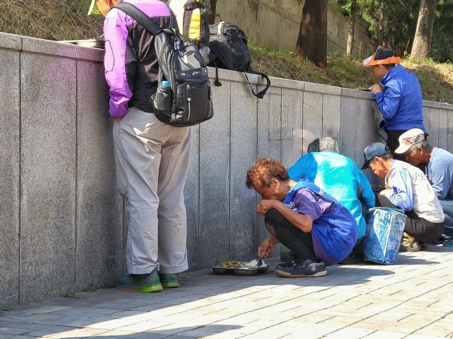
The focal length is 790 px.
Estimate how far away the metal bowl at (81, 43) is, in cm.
573.0
